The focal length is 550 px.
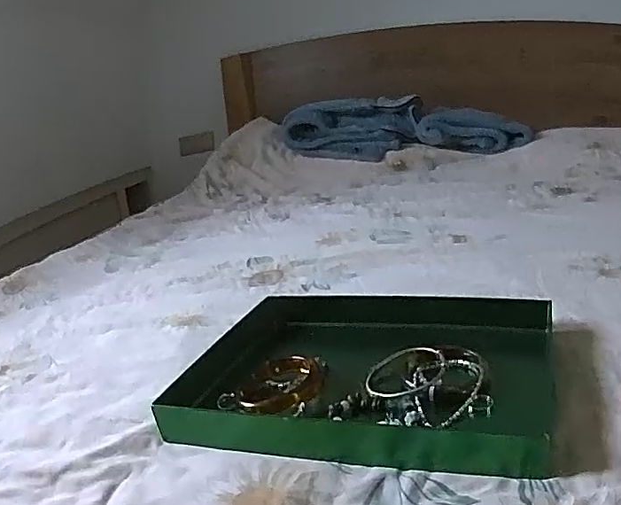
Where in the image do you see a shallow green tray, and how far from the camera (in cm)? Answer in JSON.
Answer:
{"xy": [347, 441], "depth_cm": 34.3}

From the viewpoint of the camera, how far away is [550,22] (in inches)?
65.09

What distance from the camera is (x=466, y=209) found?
1017mm

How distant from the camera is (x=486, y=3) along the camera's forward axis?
176.1cm

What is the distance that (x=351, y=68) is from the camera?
1923mm

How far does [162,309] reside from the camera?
0.723 m

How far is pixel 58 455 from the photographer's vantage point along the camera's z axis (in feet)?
1.378

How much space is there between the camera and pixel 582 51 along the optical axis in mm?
1630

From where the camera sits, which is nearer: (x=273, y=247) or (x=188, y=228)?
(x=273, y=247)

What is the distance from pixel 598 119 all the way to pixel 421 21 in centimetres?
71.5

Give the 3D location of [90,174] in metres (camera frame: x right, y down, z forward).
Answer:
(-0.877, -0.343, 2.045)

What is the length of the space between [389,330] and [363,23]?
168.2cm

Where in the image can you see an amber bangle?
(283, 382)

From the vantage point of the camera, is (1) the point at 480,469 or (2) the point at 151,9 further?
(2) the point at 151,9

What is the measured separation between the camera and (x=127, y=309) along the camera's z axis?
0.754 meters

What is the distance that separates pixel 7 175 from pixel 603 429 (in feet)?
6.105

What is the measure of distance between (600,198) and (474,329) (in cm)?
70.2

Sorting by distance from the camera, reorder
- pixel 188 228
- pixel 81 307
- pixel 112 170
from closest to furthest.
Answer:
pixel 81 307, pixel 188 228, pixel 112 170

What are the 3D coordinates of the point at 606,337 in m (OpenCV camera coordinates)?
(0.268, 0.071, 0.443)
